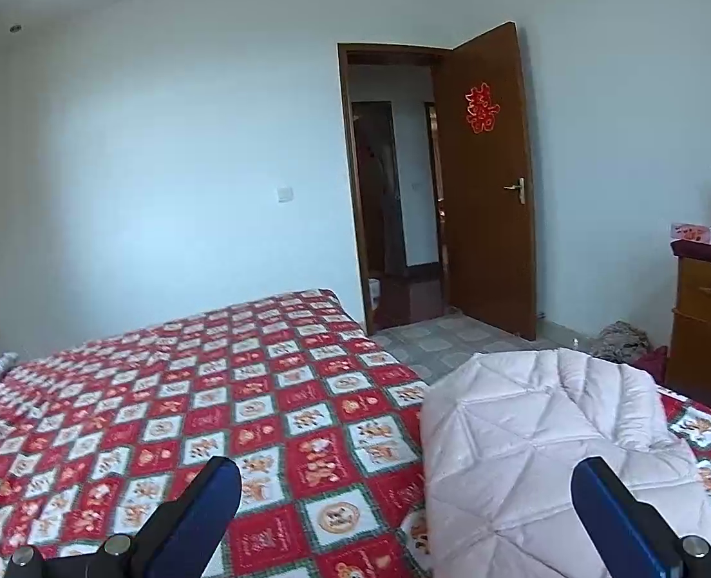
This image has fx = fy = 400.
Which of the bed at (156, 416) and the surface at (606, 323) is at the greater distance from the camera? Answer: The surface at (606, 323).
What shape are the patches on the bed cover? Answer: Squares
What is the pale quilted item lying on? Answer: The pale quilted item is lying on the bed with the patterned cover.
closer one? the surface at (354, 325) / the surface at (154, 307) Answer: The surface at (354, 325).
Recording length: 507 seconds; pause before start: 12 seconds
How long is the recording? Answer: The recording is 507 seconds long.
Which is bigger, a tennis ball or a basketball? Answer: A basketball
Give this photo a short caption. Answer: Bedroom with an open door
